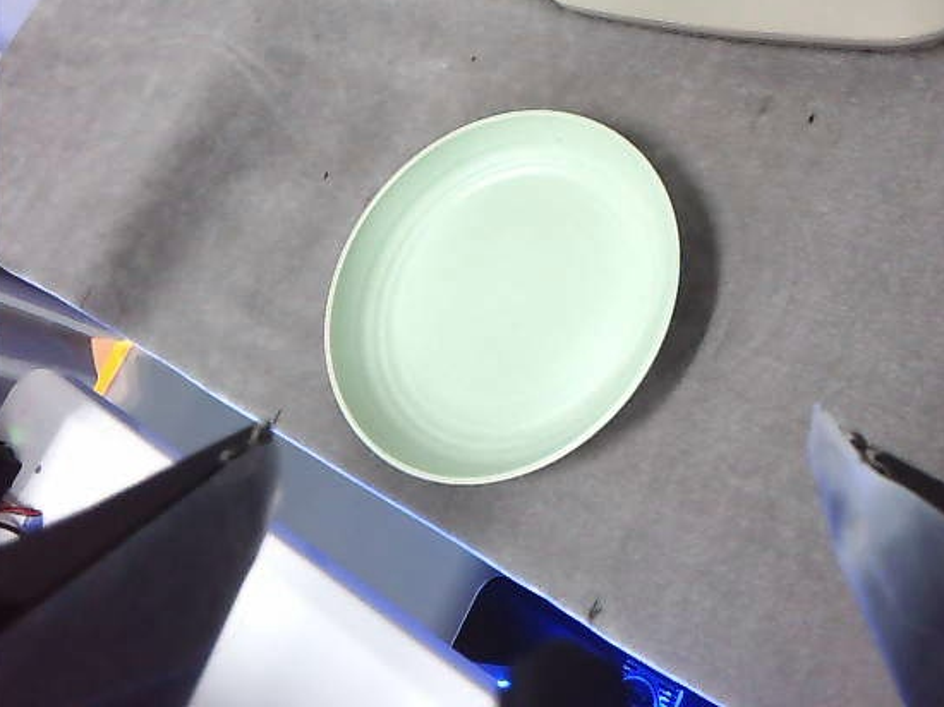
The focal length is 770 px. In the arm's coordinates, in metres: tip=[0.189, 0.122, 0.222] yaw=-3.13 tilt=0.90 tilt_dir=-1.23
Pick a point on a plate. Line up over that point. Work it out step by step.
Plate: pixel (502, 294)
Spot straight below the gripper: (752, 582)
Offset right in the image ≈ -0.112 m
Offset up in the image ≈ 0.144 m
Image right, in the arm's axes = (cos(yaw), sin(yaw)) = (cos(-3.13), sin(-3.13)) = (-1.000, -0.012)
Image up, in the arm's axes = (-sin(yaw), cos(yaw)) = (0.012, -1.000)
Move = offset right · image right + offset up · image up = -0.112 · (-1.000, -0.012) + 0.144 · (0.012, -1.000) = (0.114, -0.143) m
Target = tip + move = (0.189, 0.122) + (0.114, -0.143) = (0.303, -0.021) m
Distance to move = √(0.114² + (-0.143)²) = 0.183 m
Lined up to begin with (within 0.02 m)? 0.183 ≥ 0.02, so no
